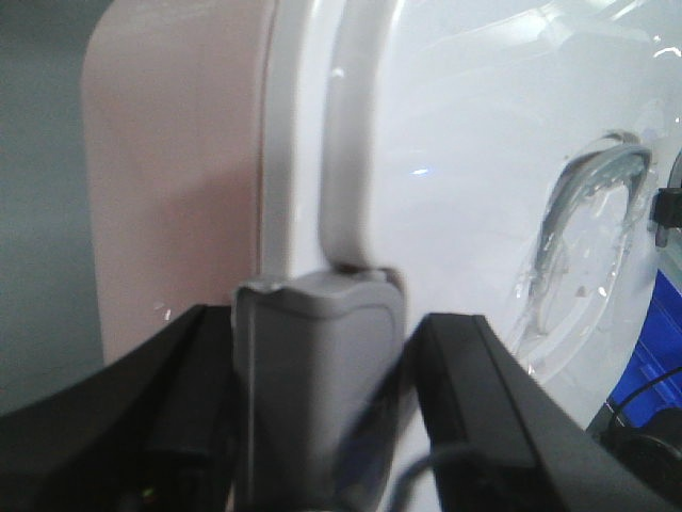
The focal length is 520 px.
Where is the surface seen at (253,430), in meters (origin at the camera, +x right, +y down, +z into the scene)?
(-0.014, 0.035, 0.094)

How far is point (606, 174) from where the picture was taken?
0.185 metres

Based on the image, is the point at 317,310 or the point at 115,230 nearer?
the point at 317,310

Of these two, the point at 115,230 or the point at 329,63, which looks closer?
the point at 329,63

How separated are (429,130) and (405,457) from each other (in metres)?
0.082

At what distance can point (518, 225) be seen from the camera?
151 mm

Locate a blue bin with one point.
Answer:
[650,341]

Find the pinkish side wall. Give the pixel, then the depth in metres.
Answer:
(172, 181), 0.113 metres

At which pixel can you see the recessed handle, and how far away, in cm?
(581, 236), 19.5 cm

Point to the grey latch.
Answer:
[314,385]

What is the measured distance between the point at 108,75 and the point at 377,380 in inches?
3.58

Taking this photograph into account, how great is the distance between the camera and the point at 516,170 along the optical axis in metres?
0.134

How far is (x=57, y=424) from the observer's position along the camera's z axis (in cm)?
6.7

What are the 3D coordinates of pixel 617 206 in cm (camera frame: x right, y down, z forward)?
(11.7, -1.1, 21.4)

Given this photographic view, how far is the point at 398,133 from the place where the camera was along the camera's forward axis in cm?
9.8

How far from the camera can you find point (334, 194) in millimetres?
95

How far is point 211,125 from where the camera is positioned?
0.325ft

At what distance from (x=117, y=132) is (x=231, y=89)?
4.5 cm

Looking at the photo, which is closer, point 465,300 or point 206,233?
point 206,233

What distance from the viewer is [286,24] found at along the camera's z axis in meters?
0.086

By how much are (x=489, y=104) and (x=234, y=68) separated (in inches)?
2.23
